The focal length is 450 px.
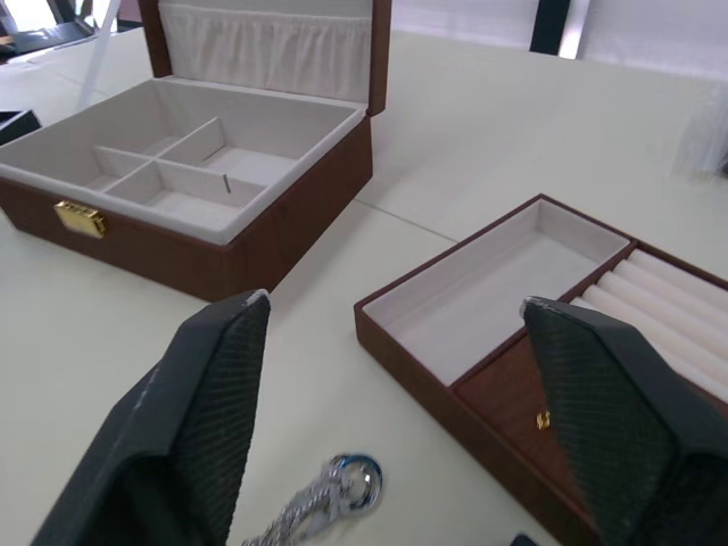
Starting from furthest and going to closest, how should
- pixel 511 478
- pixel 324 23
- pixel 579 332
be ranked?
1. pixel 324 23
2. pixel 511 478
3. pixel 579 332

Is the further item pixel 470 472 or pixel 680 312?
pixel 680 312

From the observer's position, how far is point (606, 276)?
9.09 inches

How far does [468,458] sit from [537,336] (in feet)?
0.367

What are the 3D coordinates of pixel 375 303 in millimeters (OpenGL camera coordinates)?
(7, -16, -223)

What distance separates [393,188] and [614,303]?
7.28 inches

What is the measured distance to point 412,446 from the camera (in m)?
0.194

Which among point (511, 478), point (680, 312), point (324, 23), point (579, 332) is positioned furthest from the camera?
point (324, 23)

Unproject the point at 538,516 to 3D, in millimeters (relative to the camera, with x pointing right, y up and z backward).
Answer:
(67, -93, -166)

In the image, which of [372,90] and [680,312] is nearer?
[680,312]

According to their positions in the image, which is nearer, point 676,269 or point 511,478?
point 511,478

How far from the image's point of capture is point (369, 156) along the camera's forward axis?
34.6 cm

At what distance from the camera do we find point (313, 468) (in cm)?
18.8

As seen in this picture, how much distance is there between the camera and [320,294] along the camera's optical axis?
268 millimetres

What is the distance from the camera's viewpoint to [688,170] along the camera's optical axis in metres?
0.351

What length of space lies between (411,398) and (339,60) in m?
0.255

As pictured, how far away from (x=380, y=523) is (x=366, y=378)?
0.221 ft

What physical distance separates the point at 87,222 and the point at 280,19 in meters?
0.209

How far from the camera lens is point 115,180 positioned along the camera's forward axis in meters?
0.360

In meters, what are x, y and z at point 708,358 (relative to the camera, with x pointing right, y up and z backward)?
(0.151, -0.038, -0.191)

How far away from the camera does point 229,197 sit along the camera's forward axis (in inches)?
12.67

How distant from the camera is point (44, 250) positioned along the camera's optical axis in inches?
12.22

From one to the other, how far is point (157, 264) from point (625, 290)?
261 mm
